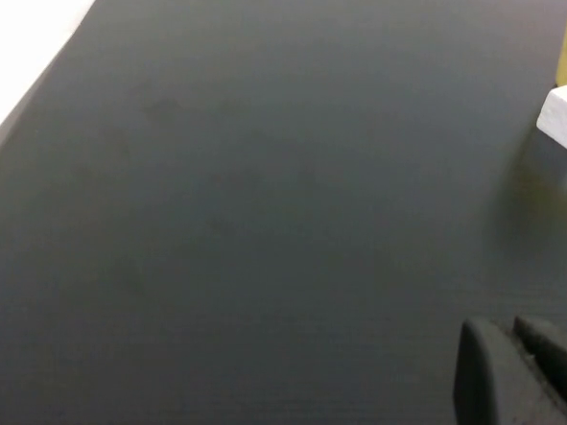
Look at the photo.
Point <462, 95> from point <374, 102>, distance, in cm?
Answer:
Somewhere around 6.3cm.
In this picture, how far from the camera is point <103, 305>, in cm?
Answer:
Looks like 24.3cm.
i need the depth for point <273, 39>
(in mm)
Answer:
455mm or so.
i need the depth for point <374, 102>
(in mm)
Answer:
Depth: 386mm.
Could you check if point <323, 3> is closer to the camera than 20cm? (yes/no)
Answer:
No
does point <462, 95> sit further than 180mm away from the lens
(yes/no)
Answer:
Yes
